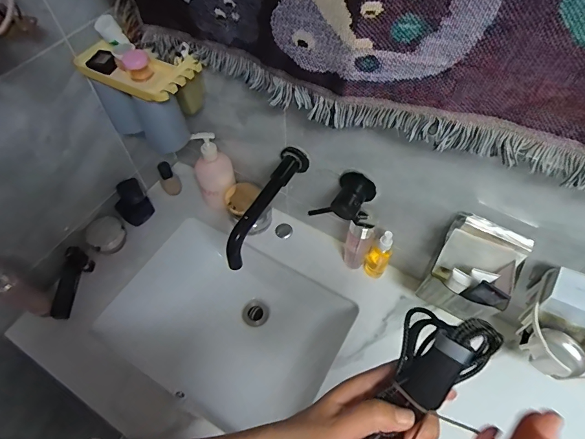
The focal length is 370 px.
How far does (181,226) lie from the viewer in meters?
0.707

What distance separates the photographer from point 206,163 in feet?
2.050

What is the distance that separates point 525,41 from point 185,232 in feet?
1.939

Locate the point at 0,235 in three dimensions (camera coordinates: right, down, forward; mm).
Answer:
(-384, 21, 486)

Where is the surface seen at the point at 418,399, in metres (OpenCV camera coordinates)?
(0.087, 0.125, 0.256)

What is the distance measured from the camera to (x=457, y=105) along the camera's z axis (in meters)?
0.362

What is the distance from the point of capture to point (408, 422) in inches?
10.05

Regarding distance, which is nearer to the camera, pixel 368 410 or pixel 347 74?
pixel 368 410

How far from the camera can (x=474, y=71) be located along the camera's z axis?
32.9 cm

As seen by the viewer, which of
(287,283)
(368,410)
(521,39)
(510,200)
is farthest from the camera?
(287,283)

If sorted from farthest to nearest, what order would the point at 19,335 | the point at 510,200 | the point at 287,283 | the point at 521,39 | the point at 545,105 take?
the point at 287,283 → the point at 19,335 → the point at 510,200 → the point at 545,105 → the point at 521,39

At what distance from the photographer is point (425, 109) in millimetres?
375

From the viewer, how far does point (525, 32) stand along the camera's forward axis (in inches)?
11.65

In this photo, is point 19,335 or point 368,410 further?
point 19,335

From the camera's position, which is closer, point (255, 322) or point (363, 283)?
point (363, 283)

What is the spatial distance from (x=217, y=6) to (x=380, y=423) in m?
0.422

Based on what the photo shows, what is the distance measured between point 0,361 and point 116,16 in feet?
1.785

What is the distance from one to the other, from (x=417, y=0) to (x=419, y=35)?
2.8cm

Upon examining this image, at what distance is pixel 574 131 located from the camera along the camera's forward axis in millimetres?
334

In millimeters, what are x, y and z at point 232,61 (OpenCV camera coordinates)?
(-73, -194, 454)

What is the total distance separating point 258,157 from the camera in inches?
25.32

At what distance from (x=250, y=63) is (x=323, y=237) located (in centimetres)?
36.2

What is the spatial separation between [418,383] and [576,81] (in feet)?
0.904
